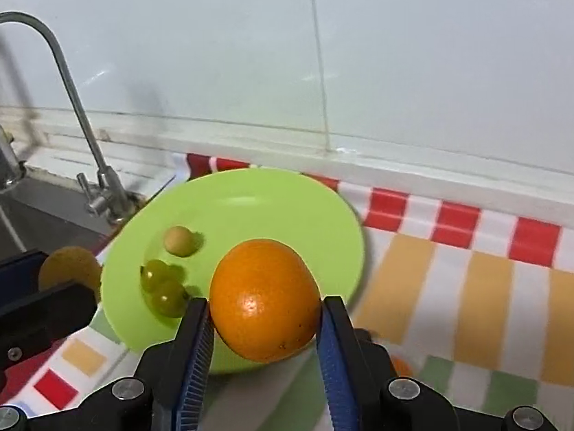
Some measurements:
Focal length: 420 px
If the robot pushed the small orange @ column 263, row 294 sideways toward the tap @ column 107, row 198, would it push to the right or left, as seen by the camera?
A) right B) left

B) left

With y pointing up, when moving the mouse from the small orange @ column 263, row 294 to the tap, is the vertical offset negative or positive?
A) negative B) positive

B) positive

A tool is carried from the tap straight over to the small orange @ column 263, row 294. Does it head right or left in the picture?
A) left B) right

B) right

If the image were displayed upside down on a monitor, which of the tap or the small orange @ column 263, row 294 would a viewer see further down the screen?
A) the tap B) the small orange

A) the tap

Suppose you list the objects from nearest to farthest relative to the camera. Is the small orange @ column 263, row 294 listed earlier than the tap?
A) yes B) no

A) yes

